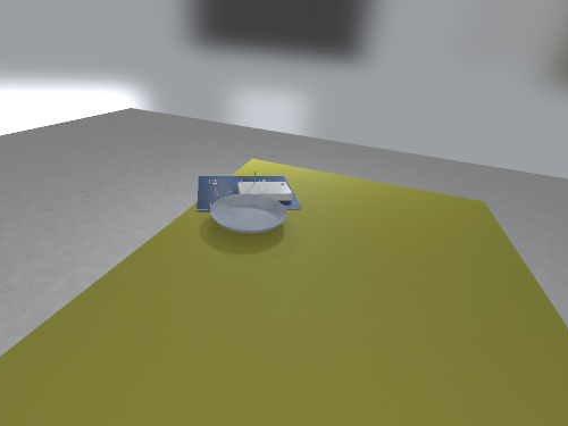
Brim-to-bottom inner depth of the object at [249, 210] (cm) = 3.1 centimetres
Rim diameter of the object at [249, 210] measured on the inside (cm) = 26.0 centimetres
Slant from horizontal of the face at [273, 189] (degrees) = 2 degrees
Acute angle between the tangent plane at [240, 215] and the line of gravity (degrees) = 90 degrees
